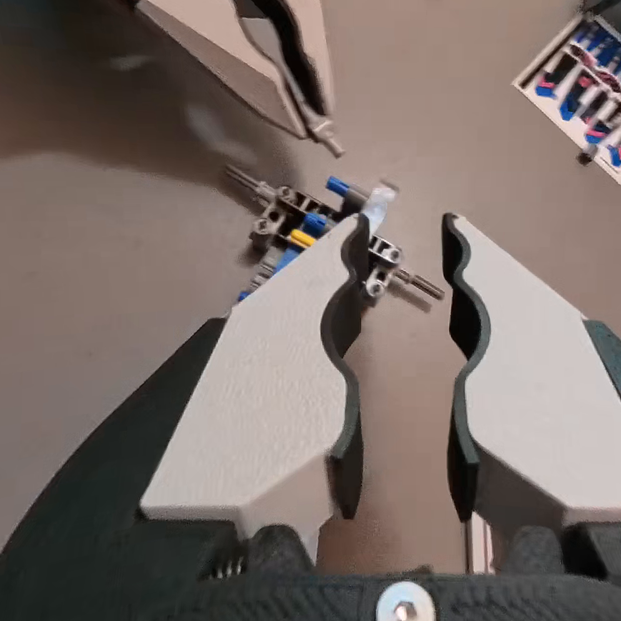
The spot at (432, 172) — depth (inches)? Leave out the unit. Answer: 9.0
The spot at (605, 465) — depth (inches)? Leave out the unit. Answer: 2.5
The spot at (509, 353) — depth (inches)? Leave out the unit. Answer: 3.2
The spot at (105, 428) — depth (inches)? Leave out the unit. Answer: 3.2
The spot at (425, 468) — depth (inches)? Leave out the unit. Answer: 8.0
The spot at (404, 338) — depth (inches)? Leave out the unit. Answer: 8.4
